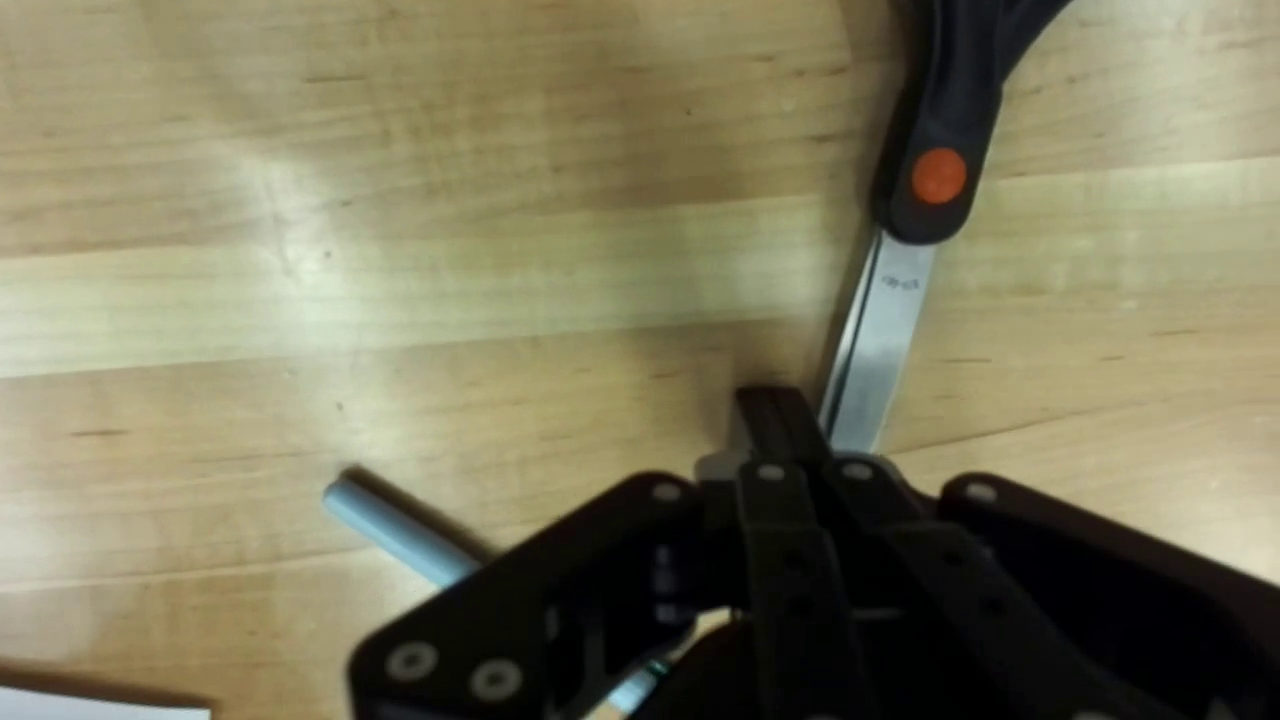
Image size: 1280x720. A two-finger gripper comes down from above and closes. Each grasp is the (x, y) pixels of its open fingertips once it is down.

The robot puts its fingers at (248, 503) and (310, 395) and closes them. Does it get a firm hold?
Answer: No

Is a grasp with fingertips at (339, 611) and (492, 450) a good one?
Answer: Yes

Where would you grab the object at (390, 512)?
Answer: [[364, 572], [431, 471]]

